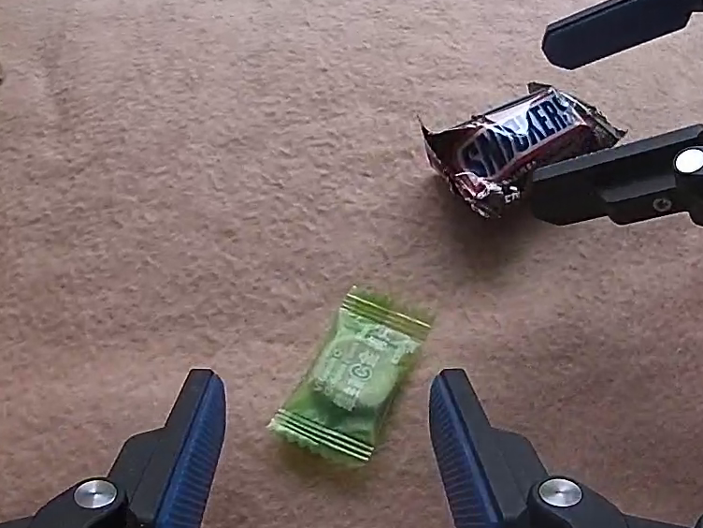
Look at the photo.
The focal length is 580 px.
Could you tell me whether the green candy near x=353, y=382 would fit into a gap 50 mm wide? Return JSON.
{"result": true}

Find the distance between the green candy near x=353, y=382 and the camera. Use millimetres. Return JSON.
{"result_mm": 134}

